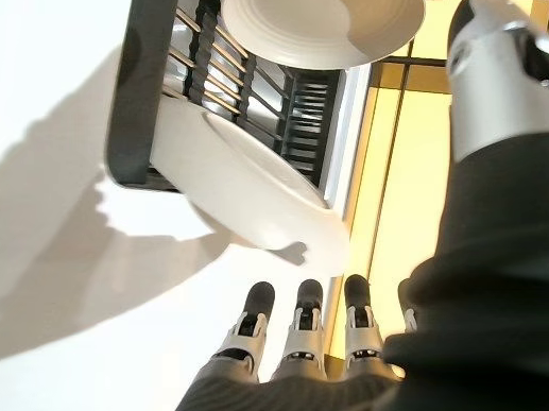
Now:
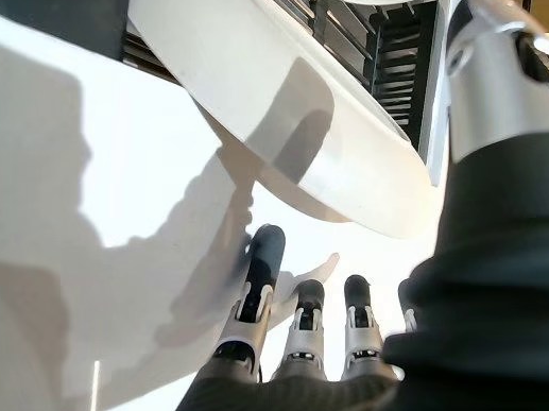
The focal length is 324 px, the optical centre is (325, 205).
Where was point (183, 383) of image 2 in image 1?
[162, 376]
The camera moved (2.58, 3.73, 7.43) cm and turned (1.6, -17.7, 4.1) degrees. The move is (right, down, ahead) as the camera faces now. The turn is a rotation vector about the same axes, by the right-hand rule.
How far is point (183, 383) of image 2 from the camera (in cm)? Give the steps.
Match in image 1: (162, 376)
Lens distortion: small
Without the rotation = (162, 376) rotated by (-1.6, 17.7, -4.1) degrees = (284, 378)
Parallax in x = 284 - 183 = 101 px
Pixels from centre = 284 - 325 = -41 px
Depth = (focal length * move right - pixels from centre * move ahead) / parallax = (324 * 2.58 - (-41) * 7.43) / 101 = (835.92 - (-304.63)) / 101 = 1140.55 / 101 = 11.3 cm
